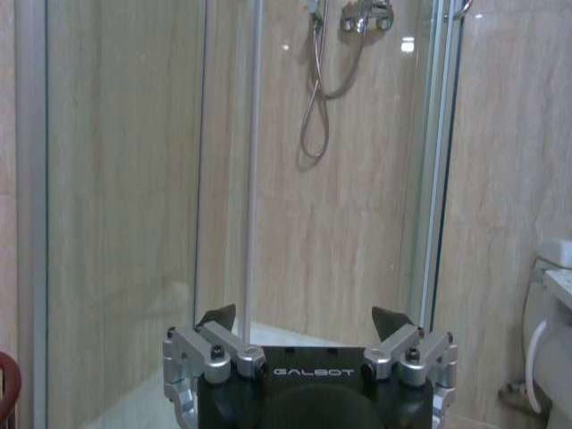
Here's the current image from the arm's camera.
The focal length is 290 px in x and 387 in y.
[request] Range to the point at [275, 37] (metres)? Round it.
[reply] Approximately 1.3 meters.
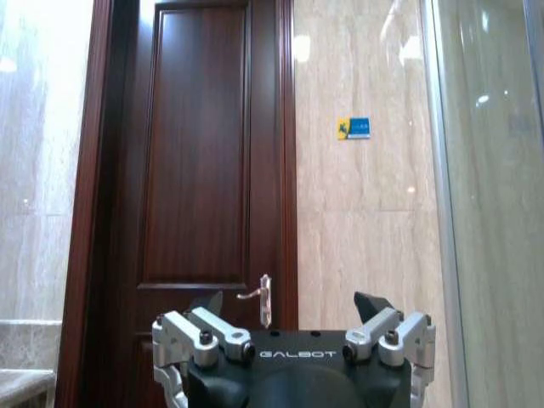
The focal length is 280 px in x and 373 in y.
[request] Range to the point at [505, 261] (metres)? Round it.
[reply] Approximately 0.8 meters.
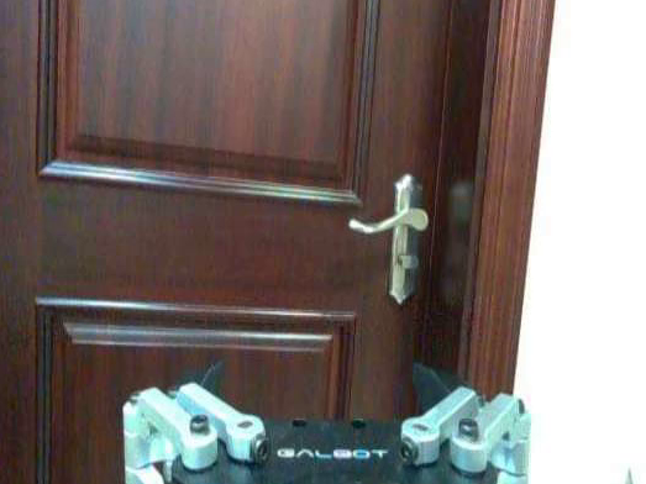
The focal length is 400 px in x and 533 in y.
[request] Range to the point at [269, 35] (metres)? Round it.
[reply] Approximately 0.6 meters.
